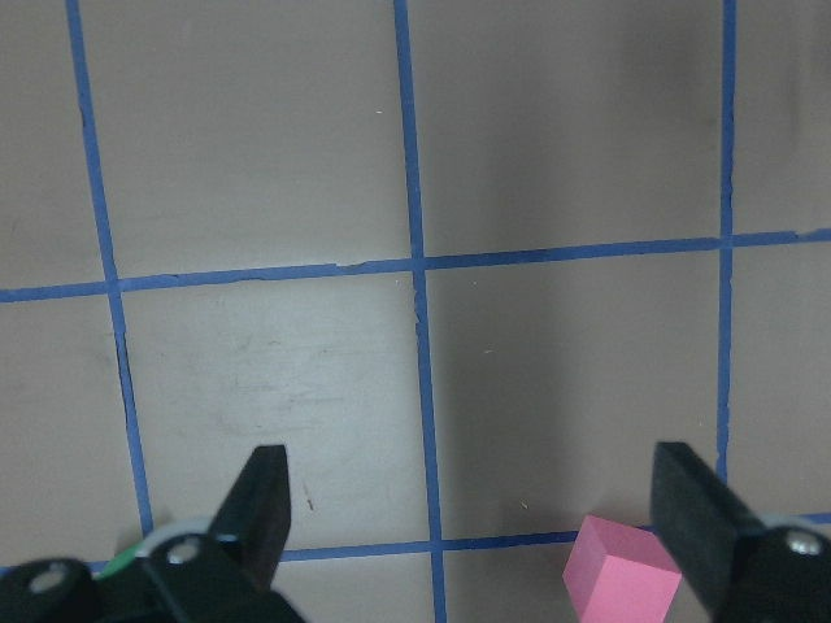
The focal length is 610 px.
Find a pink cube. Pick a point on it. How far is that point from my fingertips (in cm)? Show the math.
Where the fingertips would meet: pixel (469, 456), depth ~ 15.9 cm
Pink cube: pixel (622, 571), depth ~ 44.6 cm
Ahead = object depth - fingertip depth = 44.6 - 15.9 = 28.7 cm
Right of the fingertips ~ 13.3 cm
Down from the fingertips ~ 15.4 cm
Distance = sqrt(ahead**2 + right**2 + down**2) = sqrt(28.7**2 + 13.3**2 + 15.4**2) = 35.2 cm
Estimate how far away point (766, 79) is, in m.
0.451
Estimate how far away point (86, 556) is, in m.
0.509
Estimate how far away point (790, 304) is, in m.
0.478
